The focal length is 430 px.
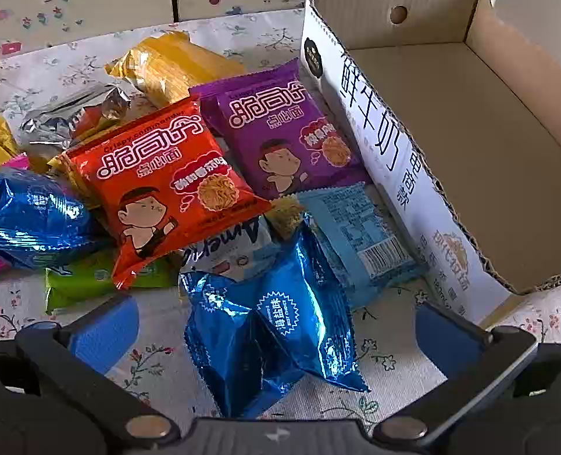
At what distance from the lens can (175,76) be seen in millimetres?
300

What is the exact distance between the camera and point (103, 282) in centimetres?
23.1

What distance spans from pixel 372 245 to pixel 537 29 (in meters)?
0.411

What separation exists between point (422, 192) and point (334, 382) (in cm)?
11.4

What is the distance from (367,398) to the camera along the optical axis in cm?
21.8

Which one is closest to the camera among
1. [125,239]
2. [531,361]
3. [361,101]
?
[531,361]

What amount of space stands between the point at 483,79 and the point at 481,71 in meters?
0.015

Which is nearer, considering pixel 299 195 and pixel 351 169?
pixel 299 195

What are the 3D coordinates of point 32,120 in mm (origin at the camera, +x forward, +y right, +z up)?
(277, -185, 77)

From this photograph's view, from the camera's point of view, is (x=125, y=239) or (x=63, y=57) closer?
(x=125, y=239)

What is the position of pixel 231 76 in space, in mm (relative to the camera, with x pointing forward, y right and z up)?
(304, -36, 111)

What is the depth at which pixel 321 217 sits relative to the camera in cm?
25.6

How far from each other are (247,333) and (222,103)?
16.0cm

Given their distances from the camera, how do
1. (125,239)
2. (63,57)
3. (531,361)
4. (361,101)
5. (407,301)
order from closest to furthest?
(531,361)
(125,239)
(407,301)
(361,101)
(63,57)

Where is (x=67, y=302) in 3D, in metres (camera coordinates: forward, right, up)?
(0.230, -0.125, -0.045)

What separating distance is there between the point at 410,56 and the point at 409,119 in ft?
0.303

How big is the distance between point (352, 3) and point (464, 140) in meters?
0.151

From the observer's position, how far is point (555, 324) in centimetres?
24.5

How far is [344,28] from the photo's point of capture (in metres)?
0.353

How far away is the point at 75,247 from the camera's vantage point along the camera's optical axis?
0.216 m

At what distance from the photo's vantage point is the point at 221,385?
194 millimetres

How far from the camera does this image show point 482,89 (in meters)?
0.361

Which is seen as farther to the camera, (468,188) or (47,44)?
(47,44)
